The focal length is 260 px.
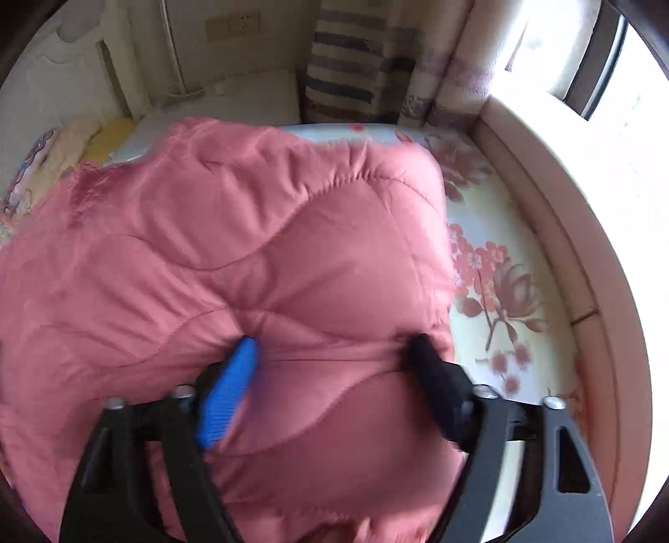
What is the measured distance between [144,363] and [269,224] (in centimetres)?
9.0

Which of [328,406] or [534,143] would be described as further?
[534,143]

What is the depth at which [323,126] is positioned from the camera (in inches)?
8.38

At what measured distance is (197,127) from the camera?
0.173 meters

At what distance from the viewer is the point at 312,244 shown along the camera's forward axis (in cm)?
9.4

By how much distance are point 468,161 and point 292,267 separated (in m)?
0.207

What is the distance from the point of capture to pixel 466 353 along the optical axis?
0.131 m

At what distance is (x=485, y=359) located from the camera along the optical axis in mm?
129

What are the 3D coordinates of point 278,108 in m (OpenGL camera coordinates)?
(-0.134, 0.385, -0.495)

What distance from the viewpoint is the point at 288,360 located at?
97mm

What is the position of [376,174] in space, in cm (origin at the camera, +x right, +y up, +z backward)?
(1.7, 4.3, -10.4)

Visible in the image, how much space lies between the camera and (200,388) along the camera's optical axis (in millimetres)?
70

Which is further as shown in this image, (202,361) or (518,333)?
(518,333)

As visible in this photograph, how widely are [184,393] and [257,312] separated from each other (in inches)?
1.80

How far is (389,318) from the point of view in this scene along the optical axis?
0.300ft

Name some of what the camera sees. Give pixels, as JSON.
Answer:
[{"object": "window ledge", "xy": [564, 176]}]

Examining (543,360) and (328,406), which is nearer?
(328,406)

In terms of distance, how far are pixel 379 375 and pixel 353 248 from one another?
0.049 metres
